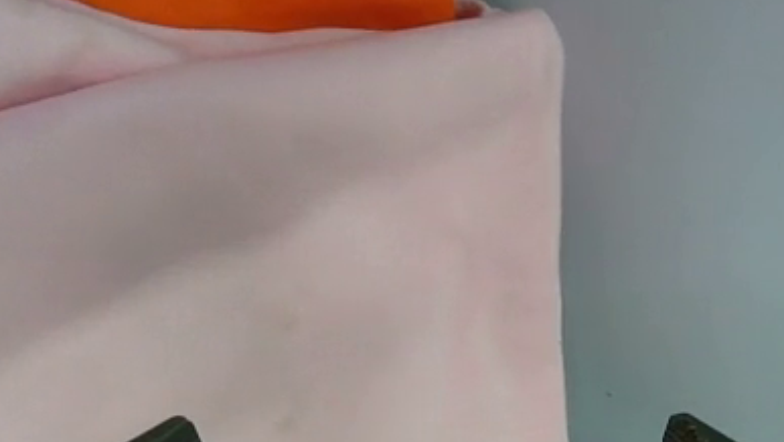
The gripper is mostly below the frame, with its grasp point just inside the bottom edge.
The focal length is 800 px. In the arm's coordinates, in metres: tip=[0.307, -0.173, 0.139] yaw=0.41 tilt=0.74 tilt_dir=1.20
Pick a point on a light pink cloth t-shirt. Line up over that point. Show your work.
Light pink cloth t-shirt: at (92, 224)
Where the gripper would land: (253, 297)
Error right in the picture: about -0.038 m
Error up in the picture: about 0.028 m
Picture right, in the arm's axes = (cos(yaw), sin(yaw)) = (cos(0.41), sin(0.41)) = (0.917, 0.399)
Picture up, in the arm's axes = (-sin(yaw), cos(yaw)) = (-0.399, 0.917)
Move = error right * picture right + error up * picture up = -0.038 * (0.917, 0.399) + 0.028 * (-0.399, 0.917) = (-0.046, 0.011) m
Goal = tip + move = (0.307, -0.173) + (-0.046, 0.011) = (0.261, -0.162) m
Length of the move = sqrt((-0.046)^2 + 0.011^2) = 0.047 m
Already lined up (within 0.02 m)? 0.047 >= 0.02, so no
